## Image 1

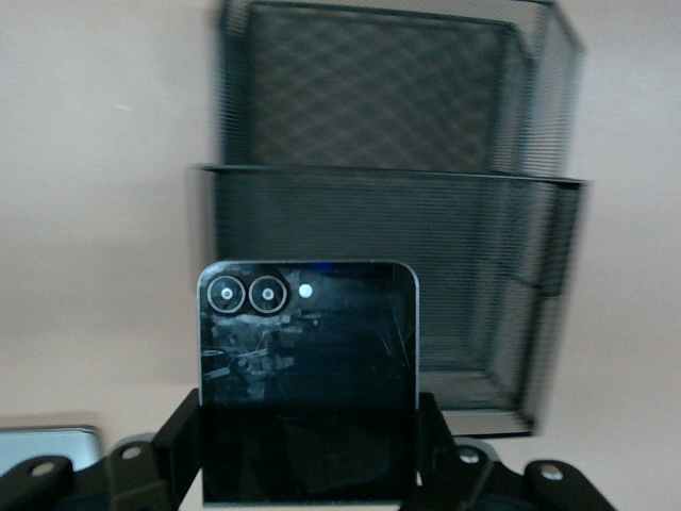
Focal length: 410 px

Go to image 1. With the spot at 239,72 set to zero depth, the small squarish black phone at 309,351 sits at -17.6 centimetres.
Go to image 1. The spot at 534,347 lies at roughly 32.4 centimetres from the camera.
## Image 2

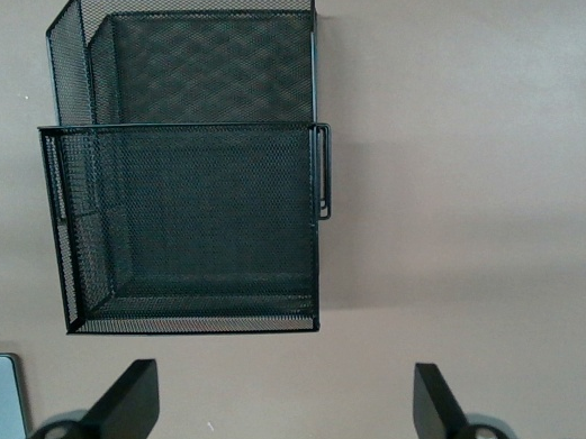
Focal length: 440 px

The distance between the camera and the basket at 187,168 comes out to 54.3 centimetres.
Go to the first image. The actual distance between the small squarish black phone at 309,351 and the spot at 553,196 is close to 23.8 centimetres.
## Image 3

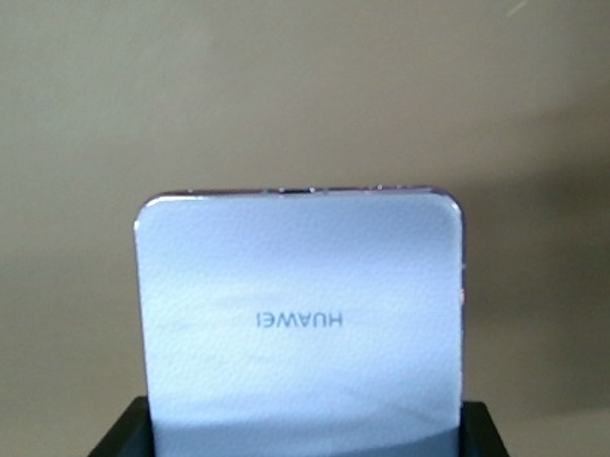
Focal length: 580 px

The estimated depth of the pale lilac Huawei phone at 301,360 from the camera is 13.7 centimetres.
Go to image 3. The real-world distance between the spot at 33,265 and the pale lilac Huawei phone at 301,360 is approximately 30.6 centimetres.
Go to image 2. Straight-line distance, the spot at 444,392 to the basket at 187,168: 46.7 centimetres.
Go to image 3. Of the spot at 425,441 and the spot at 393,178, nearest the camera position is the spot at 425,441.
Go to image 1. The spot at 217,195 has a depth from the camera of 26.6 centimetres.
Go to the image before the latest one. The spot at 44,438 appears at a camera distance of 10.7 centimetres.
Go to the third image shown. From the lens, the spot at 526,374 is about 39.2 centimetres away.
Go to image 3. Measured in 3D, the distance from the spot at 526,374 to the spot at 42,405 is 33.4 centimetres.
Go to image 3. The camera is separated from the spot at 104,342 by 39.6 centimetres.
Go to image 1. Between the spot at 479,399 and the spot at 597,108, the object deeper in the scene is the spot at 597,108.
